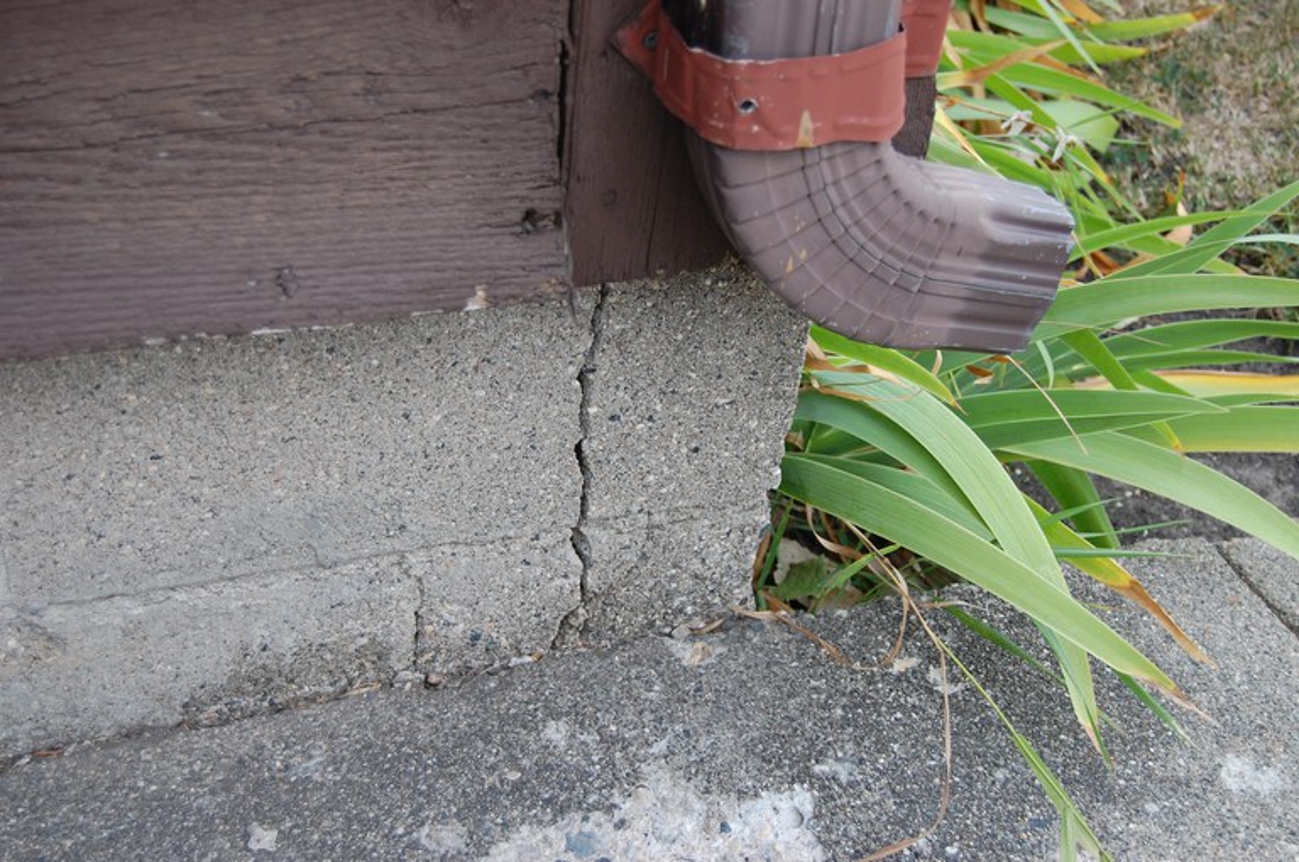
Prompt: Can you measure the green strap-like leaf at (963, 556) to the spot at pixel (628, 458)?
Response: They're about 193 millimetres apart.

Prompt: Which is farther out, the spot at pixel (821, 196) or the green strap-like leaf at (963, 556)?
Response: My answer is the green strap-like leaf at (963, 556).

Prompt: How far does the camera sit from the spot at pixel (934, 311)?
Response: Roughly 951 millimetres from the viewpoint.

